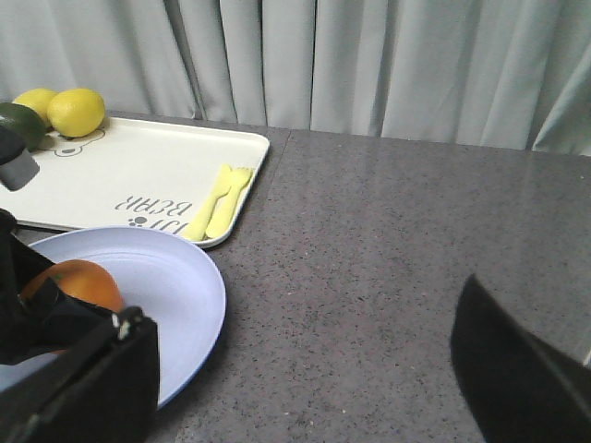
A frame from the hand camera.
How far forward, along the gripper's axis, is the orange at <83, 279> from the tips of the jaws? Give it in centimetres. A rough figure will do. 21 centimetres
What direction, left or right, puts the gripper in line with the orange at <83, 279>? Left
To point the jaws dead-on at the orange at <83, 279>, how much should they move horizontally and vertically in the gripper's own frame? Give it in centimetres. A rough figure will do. Left: 17 centimetres, down: 10 centimetres
